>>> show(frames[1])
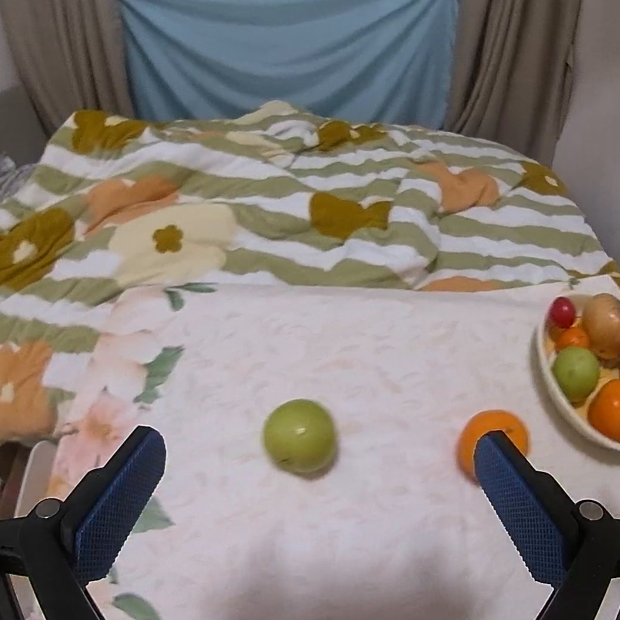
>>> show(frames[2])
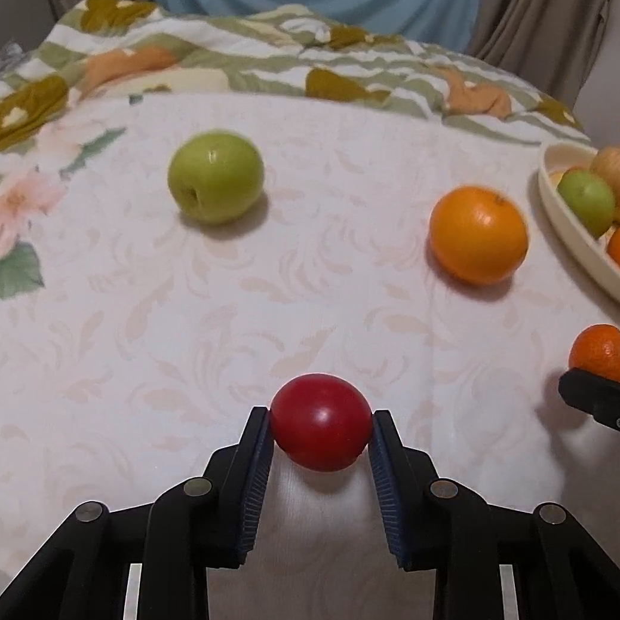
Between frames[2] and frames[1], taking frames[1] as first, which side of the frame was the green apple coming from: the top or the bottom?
the bottom

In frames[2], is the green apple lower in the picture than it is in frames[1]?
no

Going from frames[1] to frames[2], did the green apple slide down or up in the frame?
up

